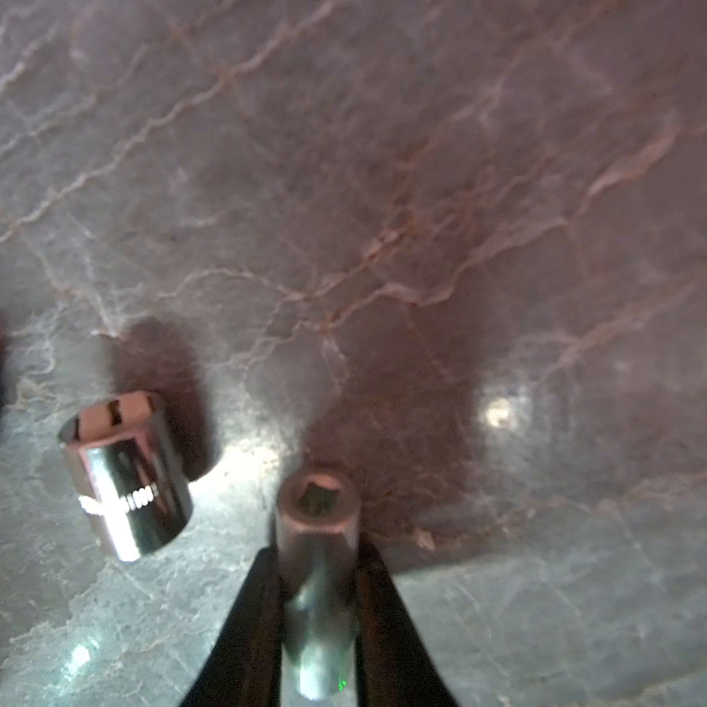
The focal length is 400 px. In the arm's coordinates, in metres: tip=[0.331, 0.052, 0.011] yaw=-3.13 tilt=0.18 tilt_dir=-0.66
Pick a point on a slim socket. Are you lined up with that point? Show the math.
Slim socket: pixel (319, 509)
Going straight down, the gripper lands at: (316, 575)
Error right in the picture ≈ 0.001 m
Error up in the picture ≈ 0.025 m
Picture right, in the arm's axes = (cos(yaw), sin(yaw)) = (cos(-3.13), sin(-3.13)) = (-1.000, -0.012)
Picture up, in the arm's axes = (-sin(yaw), cos(yaw)) = (0.012, -1.000)
Move = error right × picture right + error up × picture up = 0.001 × (-1.000, -0.012) + 0.025 × (0.012, -1.000) = (-0.001, -0.025) m
New position = tip + move = (0.331, 0.052) + (-0.001, -0.025) = (0.330, 0.027) m
Distance to move = √((-0.001)² + (-0.025)²) = 0.025 m
Lined up (within 0.02 m)? 0.025 ≥ 0.02, so no
